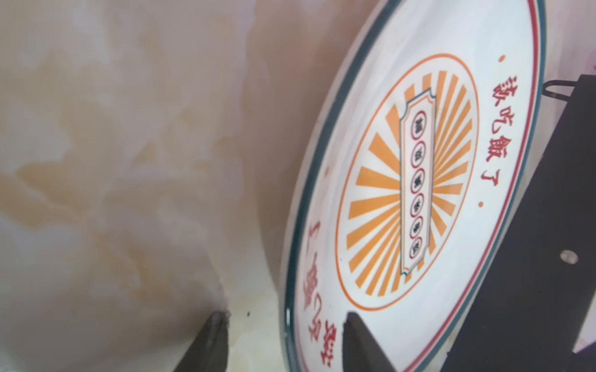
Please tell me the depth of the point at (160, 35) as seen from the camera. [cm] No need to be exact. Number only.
6
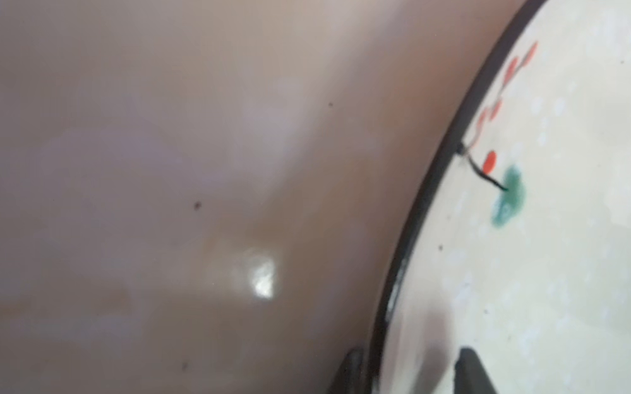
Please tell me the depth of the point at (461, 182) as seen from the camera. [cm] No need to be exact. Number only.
8
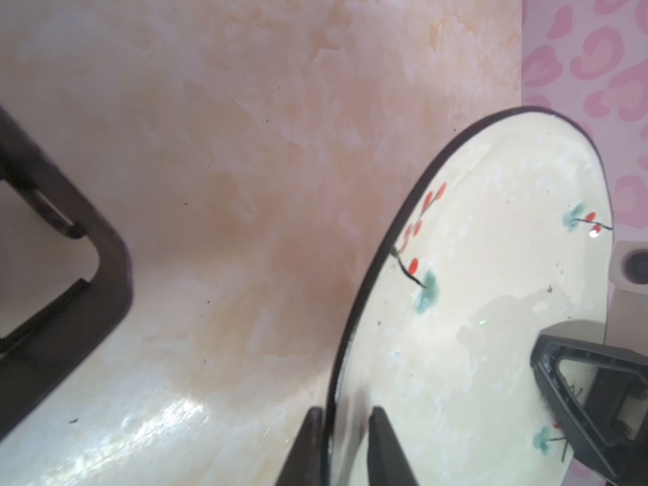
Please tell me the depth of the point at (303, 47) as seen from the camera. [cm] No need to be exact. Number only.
19
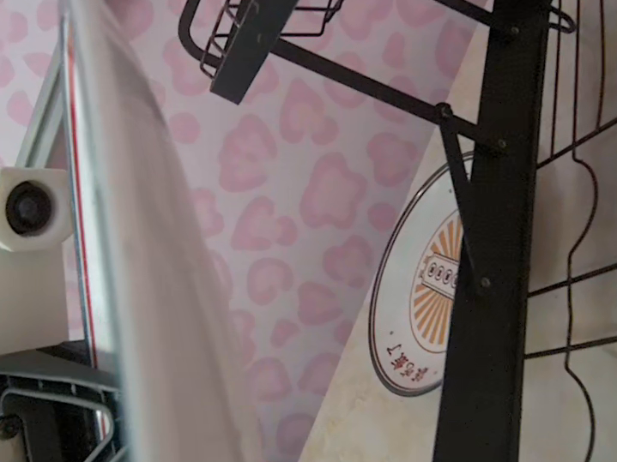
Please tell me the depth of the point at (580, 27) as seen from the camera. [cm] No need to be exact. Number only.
43
